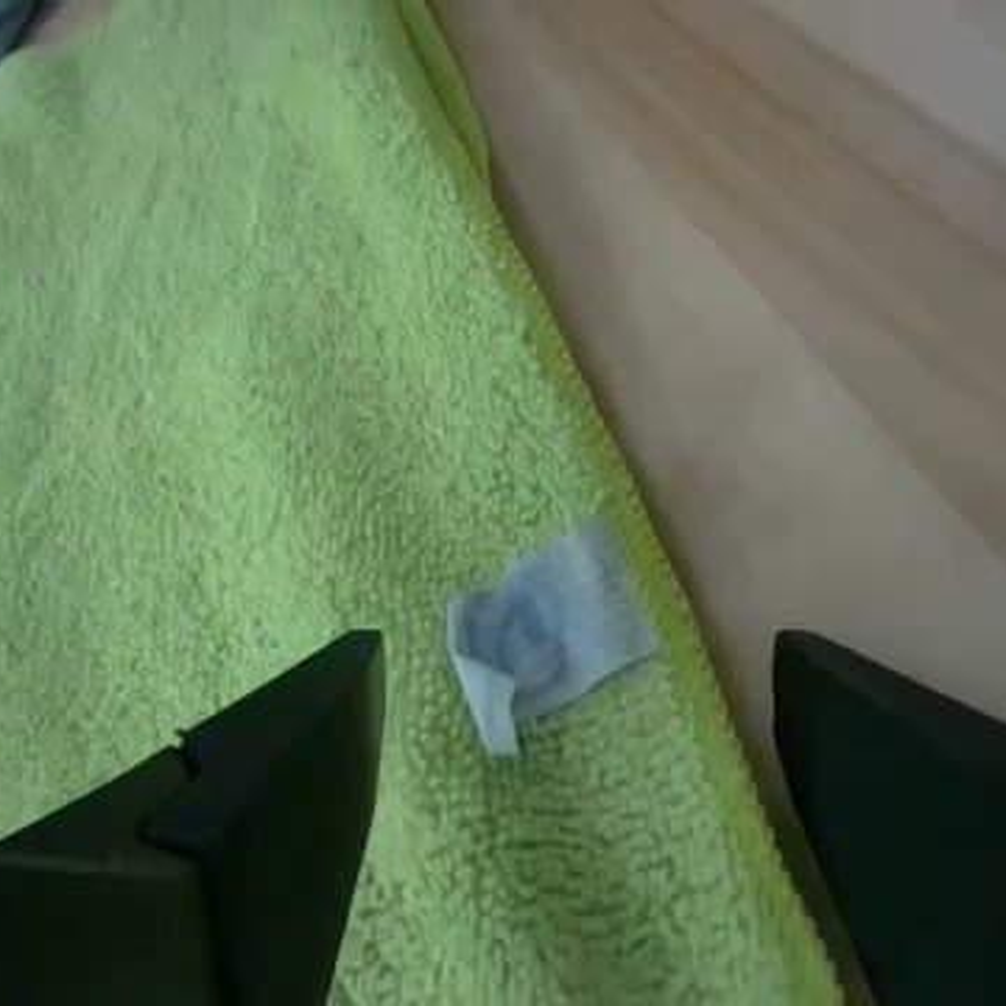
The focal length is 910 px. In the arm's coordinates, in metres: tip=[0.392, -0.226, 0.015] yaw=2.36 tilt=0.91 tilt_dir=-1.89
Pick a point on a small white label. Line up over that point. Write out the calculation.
Small white label: pixel (543, 627)
Where the gripper would land: (604, 680)
Error right in the picture ≈ -0.008 m
Error up in the picture ≈ 0.008 m
Picture right, in the arm's axes = (cos(yaw), sin(yaw)) = (cos(2.36), sin(2.36)) = (-0.710, 0.704)
Picture up, in the arm's axes = (-sin(yaw), cos(yaw)) = (-0.704, -0.710)
Move = error right * picture right + error up * picture up = -0.008 * (-0.710, 0.704) + 0.008 * (-0.704, -0.710) = (0.000, -0.011) m
Goal = tip + move = (0.392, -0.226) + (0.000, -0.011) = (0.392, -0.237) m
Length of the move = sqrt(0.000^2 + (-0.011)^2) = 0.011 m
Lined up before the move (within 0.02 m)? 0.011 < 0.02, so yes
